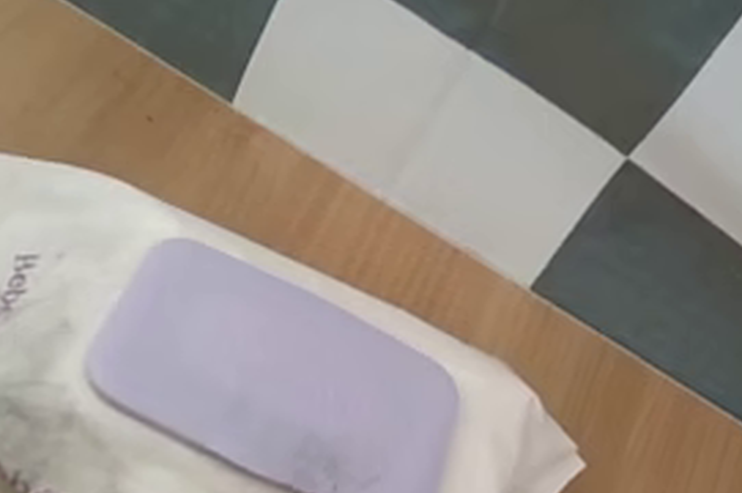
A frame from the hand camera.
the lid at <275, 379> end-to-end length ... 110mm
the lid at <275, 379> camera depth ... 320mm
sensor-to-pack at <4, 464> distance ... 290mm
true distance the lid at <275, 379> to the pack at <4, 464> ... 78mm
